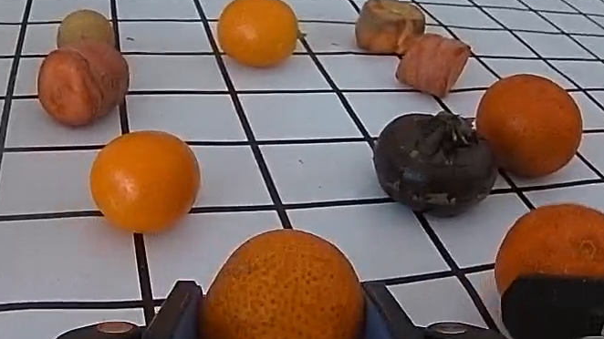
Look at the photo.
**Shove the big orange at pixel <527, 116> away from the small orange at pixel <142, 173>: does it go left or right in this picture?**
right

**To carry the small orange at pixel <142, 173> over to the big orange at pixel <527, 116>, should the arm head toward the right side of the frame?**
yes

